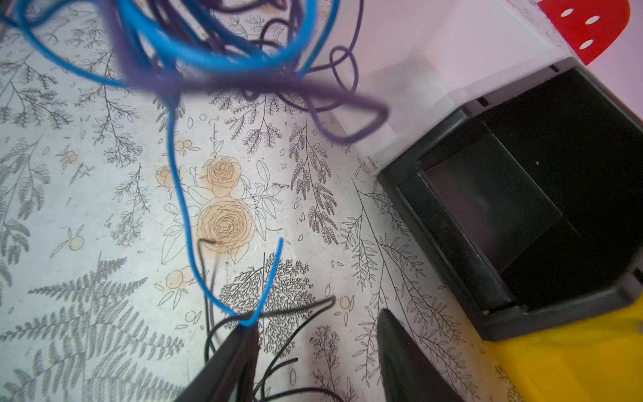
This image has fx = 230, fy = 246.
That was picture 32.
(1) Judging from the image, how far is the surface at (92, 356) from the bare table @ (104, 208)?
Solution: Around 8.5 cm
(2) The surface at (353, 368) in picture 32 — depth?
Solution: Around 14.4 cm
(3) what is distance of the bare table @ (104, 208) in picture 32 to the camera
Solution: Around 15.6 cm
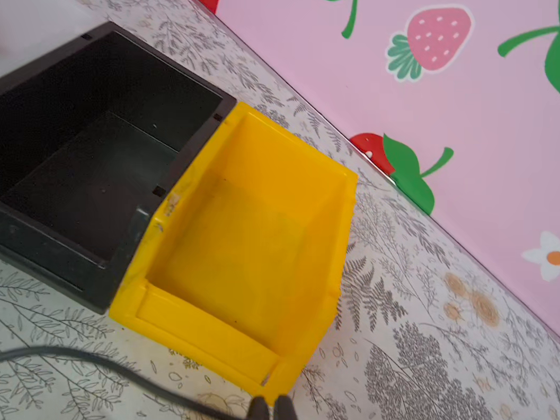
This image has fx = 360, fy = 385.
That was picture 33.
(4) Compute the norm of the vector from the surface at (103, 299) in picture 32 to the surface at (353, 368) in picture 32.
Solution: Around 15.9 cm
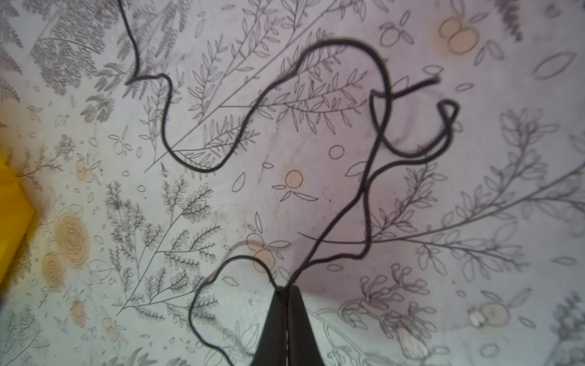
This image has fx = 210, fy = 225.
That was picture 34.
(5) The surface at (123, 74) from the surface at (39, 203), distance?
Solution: Around 13.1 cm
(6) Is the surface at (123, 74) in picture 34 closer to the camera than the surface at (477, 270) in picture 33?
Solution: Yep
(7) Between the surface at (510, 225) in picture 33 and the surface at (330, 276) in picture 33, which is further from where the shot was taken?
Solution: The surface at (510, 225) in picture 33
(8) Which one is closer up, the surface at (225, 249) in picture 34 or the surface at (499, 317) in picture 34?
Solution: The surface at (499, 317) in picture 34
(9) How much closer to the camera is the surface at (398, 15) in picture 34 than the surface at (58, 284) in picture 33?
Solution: 12.6 cm
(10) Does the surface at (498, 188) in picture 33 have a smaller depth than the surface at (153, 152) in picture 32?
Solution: Nope
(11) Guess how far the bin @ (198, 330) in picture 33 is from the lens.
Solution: Around 21.7 cm
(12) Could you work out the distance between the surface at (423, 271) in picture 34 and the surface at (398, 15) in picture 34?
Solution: Around 9.4 cm
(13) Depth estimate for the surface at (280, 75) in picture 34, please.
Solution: Around 9.5 cm
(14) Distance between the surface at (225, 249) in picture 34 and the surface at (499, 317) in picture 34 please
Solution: Around 11.8 cm
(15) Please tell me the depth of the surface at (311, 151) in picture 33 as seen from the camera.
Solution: Around 30.7 cm
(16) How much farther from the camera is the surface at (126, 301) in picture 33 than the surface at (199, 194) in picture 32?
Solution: 3.8 cm
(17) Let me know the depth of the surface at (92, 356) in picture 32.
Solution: Around 12.6 cm
